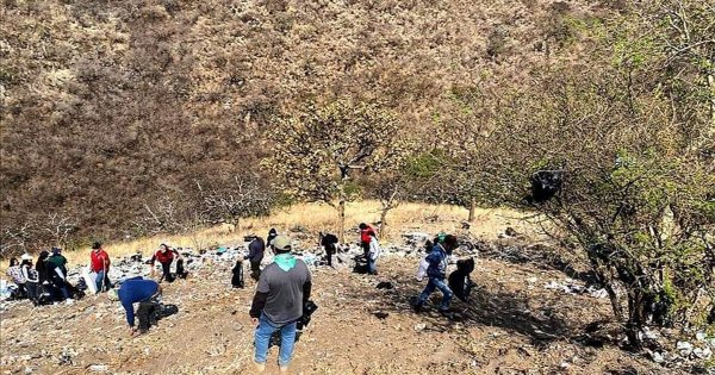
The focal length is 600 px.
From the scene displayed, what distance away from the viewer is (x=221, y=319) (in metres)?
10.5

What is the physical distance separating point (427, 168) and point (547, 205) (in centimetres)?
1461

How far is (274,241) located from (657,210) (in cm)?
462

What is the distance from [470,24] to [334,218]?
24155 millimetres

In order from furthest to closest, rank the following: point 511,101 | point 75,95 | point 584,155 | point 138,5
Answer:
point 138,5 → point 75,95 → point 511,101 → point 584,155

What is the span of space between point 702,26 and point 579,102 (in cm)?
174

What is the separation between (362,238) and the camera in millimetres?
13555

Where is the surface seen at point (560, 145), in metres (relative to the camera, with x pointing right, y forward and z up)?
(2.73, 8.00, 0.56)

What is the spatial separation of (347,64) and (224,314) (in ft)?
96.4

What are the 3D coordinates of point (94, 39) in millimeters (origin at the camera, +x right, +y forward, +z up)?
(-16195, 36719, 9108)

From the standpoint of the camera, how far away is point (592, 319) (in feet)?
36.0

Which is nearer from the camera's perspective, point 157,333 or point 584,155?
point 584,155

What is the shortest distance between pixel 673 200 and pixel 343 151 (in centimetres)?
1300

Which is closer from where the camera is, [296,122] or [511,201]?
[511,201]

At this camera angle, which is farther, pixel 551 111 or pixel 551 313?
pixel 551 313

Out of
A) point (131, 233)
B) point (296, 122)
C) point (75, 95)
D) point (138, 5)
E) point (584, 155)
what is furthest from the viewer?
point (138, 5)

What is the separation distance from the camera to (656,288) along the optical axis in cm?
784

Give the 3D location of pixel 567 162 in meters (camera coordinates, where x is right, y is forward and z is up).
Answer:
(2.74, 7.75, 0.33)

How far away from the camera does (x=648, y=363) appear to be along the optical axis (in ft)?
28.5

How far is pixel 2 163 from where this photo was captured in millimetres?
28891

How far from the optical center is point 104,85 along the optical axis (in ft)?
113

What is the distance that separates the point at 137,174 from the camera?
30578 mm

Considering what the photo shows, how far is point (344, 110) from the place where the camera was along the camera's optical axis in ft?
62.3
